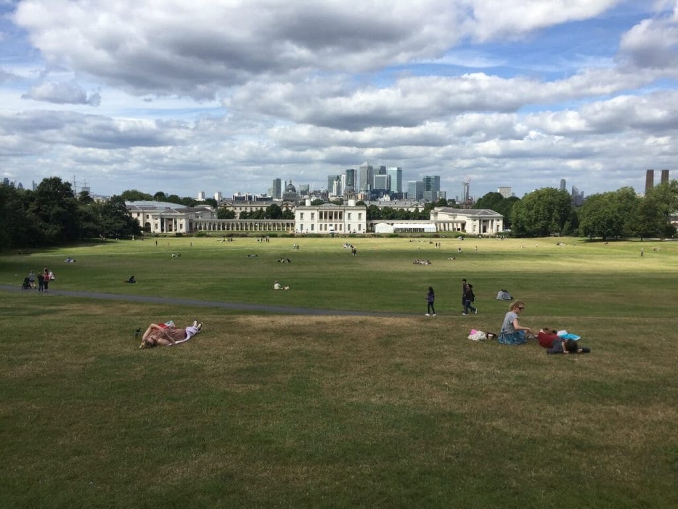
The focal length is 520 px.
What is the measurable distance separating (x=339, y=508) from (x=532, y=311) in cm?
2214

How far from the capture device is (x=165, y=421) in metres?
9.65

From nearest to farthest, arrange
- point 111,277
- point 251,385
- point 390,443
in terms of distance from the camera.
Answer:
point 390,443, point 251,385, point 111,277

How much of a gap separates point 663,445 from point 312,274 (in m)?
37.9

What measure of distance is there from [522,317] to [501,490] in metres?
14.2

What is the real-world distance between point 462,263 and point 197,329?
46269mm

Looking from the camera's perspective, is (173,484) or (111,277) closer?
(173,484)

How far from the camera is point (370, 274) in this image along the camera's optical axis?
4581cm

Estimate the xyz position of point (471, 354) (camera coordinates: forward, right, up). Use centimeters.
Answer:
(1388, 357, -269)

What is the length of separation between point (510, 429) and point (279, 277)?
34639 millimetres

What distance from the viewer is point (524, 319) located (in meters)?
19.7

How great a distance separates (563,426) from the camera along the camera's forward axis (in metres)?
9.43

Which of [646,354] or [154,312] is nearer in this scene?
[646,354]

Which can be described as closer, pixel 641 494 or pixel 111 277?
pixel 641 494

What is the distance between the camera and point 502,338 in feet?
49.6

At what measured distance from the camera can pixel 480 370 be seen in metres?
12.5

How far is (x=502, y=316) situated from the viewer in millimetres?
22516

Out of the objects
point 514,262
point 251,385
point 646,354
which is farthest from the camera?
point 514,262

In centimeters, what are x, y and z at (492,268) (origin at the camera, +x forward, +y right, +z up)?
(5303, 1580, -146)

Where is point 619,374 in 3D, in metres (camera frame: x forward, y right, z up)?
(12.06, 6.55, -2.81)

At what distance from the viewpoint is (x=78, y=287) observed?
35.4m

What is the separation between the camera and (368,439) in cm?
899

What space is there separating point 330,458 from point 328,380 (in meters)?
3.57
